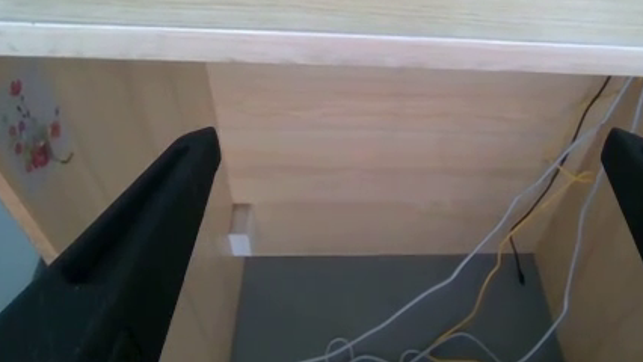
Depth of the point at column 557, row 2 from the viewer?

Approx. 0.269 m

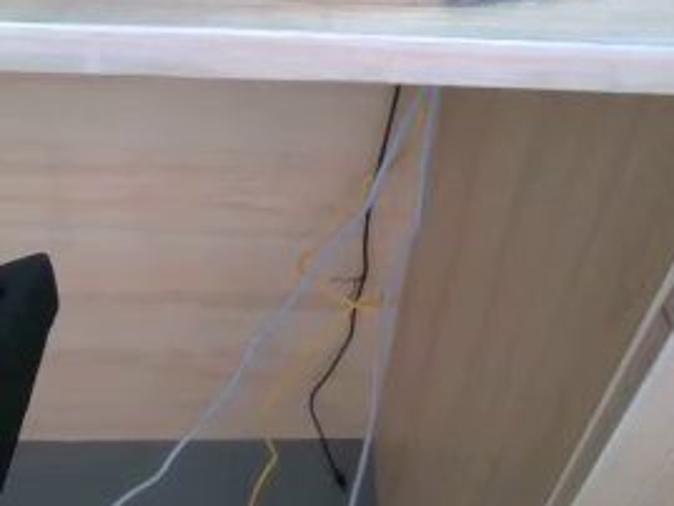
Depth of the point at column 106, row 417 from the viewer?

Approx. 1.183 m

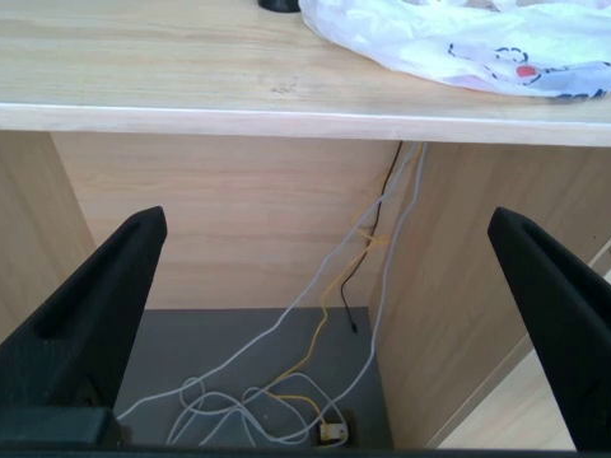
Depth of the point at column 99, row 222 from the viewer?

Approx. 0.952 m

